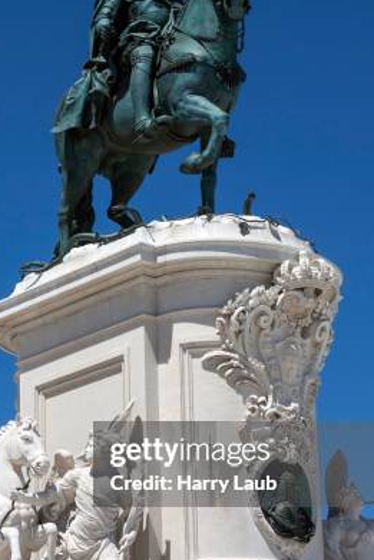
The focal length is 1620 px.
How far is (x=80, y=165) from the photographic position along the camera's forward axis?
19363 mm

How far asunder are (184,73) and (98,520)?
5.28 m

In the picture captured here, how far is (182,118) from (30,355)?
3220mm

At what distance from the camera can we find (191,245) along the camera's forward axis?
1694cm

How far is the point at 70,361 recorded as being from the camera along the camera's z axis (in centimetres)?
1782

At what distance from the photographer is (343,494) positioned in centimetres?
1796

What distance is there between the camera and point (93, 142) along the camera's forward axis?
63.3ft

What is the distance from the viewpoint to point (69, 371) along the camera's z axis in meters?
17.8

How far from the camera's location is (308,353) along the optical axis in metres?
17.1

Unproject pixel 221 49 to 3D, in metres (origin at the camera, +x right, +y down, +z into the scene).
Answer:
(0.39, -2.61, 18.33)

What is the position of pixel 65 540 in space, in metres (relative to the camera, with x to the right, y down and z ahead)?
(-1.23, 2.62, 16.19)

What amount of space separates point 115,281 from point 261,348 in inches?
70.8

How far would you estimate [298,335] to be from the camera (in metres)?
17.0

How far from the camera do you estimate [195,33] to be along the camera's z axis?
18372 mm

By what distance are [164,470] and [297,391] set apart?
5.43 feet

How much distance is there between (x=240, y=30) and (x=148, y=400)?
452 centimetres

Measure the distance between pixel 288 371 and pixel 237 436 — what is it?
919 mm

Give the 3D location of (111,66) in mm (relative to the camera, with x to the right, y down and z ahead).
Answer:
(-892, -2506, 19021)
